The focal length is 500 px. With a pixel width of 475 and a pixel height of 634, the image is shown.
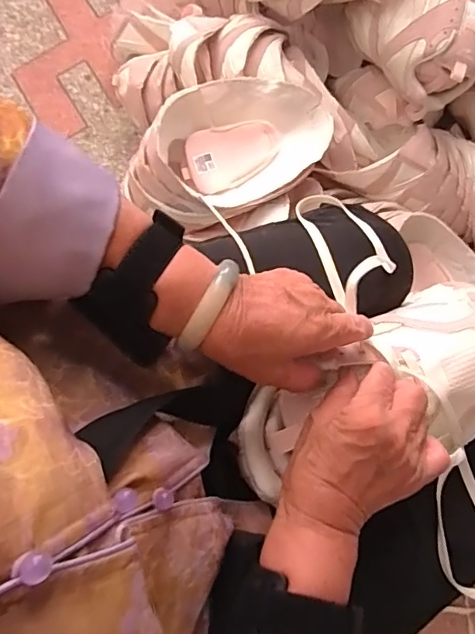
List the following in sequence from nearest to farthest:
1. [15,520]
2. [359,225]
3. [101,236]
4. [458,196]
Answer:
1. [15,520]
2. [101,236]
3. [359,225]
4. [458,196]

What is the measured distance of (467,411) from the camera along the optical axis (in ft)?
1.226

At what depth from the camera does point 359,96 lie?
2.413ft

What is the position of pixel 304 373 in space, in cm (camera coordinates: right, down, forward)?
(4.8, 3.6, 33.7)

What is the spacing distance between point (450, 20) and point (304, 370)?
512 mm

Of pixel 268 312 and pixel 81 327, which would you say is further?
pixel 81 327

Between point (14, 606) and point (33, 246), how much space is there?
0.534 ft

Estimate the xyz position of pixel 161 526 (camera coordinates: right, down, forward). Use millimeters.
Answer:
(-37, 113, 298)

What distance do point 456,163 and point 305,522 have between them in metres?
0.562

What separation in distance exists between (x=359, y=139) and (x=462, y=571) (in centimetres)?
52.9

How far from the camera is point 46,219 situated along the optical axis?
0.275m

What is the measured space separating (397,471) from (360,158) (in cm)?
49.9

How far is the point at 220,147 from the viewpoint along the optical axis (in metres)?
0.667

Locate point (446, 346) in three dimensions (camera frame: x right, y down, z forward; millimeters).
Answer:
(163, 23, 368)

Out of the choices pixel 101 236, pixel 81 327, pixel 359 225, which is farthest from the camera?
pixel 359 225

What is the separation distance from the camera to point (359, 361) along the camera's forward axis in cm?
36.6

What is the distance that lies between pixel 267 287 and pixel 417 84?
46.1cm

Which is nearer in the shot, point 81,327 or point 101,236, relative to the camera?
point 101,236

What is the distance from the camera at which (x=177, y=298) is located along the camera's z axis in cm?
30.0

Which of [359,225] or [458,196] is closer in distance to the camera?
[359,225]

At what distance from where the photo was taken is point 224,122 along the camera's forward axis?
66.1cm

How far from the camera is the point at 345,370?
0.363 m

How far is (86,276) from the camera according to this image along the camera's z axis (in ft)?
0.969
